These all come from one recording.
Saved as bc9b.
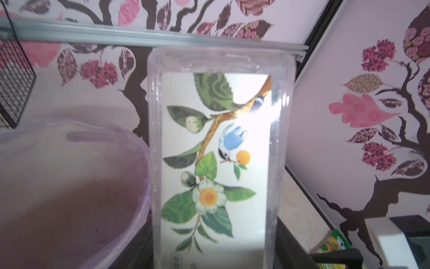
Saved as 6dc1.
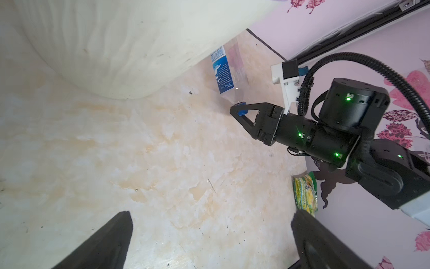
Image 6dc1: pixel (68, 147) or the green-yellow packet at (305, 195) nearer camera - pixel (68, 147)
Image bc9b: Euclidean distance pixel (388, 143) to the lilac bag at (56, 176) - 88.3 cm
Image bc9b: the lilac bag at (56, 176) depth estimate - 36.7 cm
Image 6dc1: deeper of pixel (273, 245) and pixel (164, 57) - pixel (273, 245)
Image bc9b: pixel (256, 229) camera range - 6.7 cm
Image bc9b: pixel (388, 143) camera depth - 52.5 cm
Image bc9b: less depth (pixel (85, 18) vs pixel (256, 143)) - pixel (256, 143)
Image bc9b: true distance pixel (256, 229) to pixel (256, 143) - 3.1 cm
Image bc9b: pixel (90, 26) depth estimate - 34.4 cm
